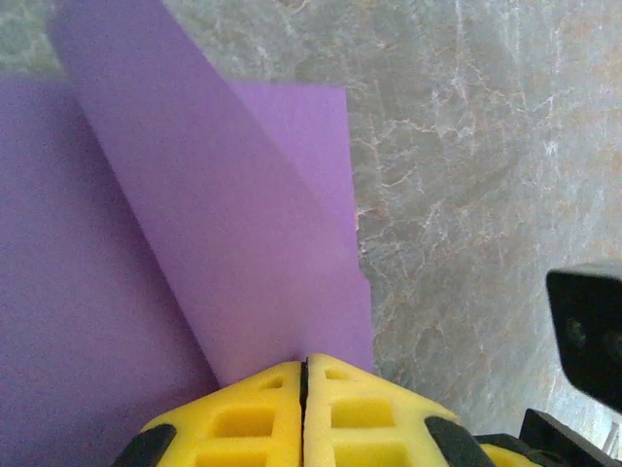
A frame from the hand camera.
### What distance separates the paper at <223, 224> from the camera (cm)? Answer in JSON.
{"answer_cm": 7.8}

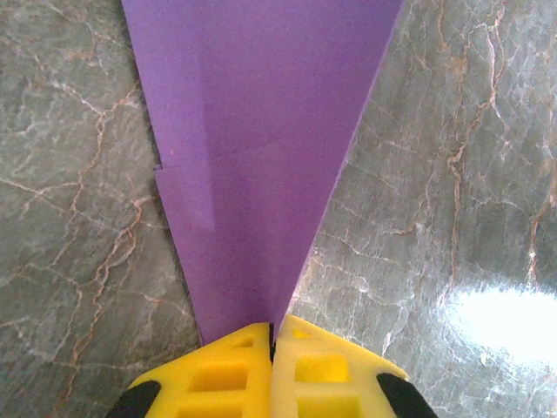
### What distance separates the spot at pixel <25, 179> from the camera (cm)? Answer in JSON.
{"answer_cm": 7.3}

